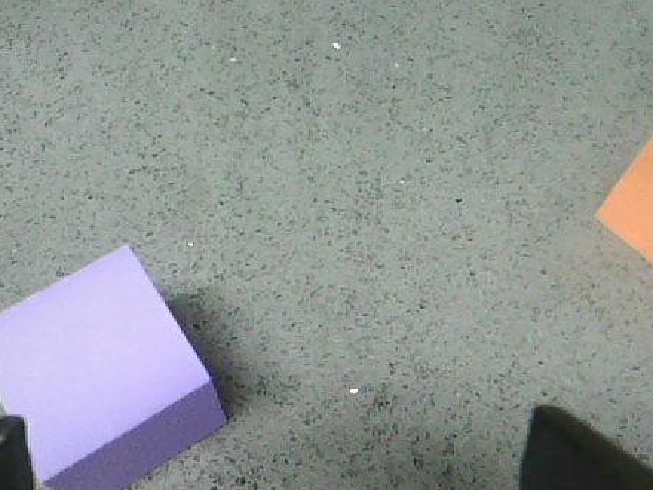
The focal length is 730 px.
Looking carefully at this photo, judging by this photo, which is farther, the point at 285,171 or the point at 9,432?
the point at 285,171

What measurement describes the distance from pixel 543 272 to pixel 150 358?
0.579 feet

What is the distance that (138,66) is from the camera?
1.203ft

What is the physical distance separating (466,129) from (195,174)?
0.131m

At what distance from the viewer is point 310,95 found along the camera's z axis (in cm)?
36.2

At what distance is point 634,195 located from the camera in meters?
0.311

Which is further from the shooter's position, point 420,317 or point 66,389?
point 420,317

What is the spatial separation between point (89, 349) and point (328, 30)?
21.9cm

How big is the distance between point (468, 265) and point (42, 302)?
0.178 metres

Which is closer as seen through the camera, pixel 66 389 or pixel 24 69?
pixel 66 389

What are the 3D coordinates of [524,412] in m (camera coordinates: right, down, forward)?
(0.078, 0.066, 0.296)

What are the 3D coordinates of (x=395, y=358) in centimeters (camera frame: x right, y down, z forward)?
(2.8, 4.7, 30.3)

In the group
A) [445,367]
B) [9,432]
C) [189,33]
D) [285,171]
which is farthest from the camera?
[189,33]

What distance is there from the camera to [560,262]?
326mm

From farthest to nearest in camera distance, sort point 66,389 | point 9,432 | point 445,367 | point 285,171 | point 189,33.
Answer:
point 189,33
point 285,171
point 445,367
point 66,389
point 9,432

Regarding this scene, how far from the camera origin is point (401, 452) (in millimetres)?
286

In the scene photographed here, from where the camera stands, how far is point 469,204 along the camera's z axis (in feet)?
1.109

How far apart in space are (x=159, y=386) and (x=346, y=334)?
3.81 inches

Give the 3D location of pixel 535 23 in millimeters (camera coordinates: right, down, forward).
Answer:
(106, -113, 388)

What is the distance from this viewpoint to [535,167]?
13.71 inches

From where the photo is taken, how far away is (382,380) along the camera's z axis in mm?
299

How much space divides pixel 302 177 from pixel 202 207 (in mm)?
48

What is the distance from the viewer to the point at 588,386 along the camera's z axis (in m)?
0.302
